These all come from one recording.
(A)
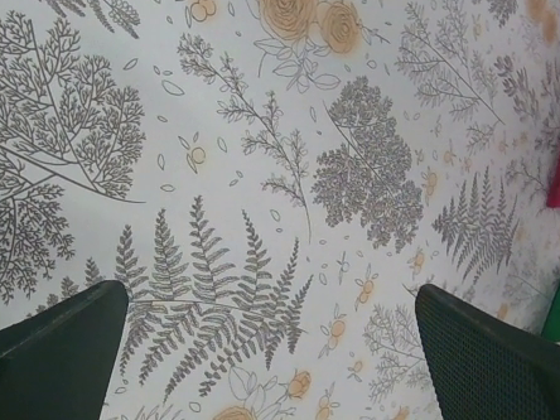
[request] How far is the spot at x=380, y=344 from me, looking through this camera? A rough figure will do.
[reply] around 36 cm
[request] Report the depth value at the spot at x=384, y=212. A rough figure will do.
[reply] around 33 cm
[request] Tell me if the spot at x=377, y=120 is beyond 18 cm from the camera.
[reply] yes
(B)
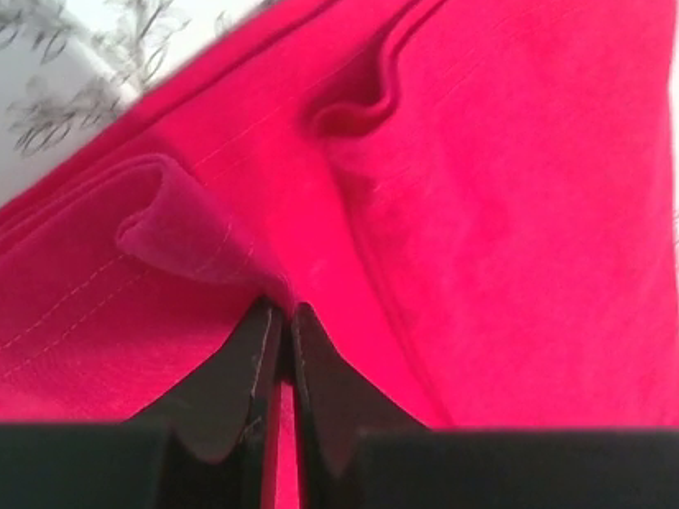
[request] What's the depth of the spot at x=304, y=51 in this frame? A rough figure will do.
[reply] around 15 cm
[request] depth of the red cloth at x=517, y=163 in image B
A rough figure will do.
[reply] around 21 cm
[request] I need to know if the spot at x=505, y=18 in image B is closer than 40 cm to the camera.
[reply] yes
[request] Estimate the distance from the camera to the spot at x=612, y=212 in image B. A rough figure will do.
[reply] around 25 cm
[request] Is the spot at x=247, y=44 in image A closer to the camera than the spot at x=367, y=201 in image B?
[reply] no
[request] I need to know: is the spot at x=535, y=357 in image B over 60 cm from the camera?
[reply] no
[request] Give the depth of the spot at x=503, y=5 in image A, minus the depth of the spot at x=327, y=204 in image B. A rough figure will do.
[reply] 22 cm
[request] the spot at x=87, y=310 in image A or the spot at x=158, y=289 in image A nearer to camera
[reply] the spot at x=87, y=310 in image A
